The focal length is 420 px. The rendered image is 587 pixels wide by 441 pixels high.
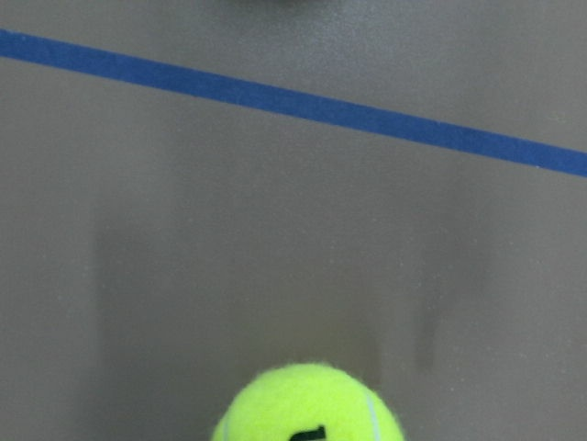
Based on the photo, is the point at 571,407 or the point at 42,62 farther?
the point at 571,407

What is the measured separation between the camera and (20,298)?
0.17 metres

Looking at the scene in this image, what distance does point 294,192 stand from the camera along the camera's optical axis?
0.563 ft

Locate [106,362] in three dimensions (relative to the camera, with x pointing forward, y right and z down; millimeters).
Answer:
(170, -75, 58)

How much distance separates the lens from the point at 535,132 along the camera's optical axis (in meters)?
0.18

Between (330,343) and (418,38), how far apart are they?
130 millimetres

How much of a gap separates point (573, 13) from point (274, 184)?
145 millimetres

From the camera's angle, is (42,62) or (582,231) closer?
(42,62)

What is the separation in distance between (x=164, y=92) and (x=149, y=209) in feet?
0.15

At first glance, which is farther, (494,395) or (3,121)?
(494,395)

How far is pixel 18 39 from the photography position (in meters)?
0.16

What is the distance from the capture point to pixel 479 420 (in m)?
0.18

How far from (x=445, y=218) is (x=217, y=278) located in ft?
0.32

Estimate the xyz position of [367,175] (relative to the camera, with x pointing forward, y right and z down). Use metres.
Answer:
(0.173, 0.030, -0.018)

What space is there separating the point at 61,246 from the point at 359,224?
0.12 meters

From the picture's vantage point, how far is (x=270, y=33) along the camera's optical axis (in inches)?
6.57

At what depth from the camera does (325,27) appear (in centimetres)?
16.8

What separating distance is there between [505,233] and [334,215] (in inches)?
2.92

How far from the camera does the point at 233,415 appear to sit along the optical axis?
0.426 feet

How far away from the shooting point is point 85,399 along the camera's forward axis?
6.69 inches

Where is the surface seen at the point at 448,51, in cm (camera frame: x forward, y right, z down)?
(17.3, 6.4, -6.8)
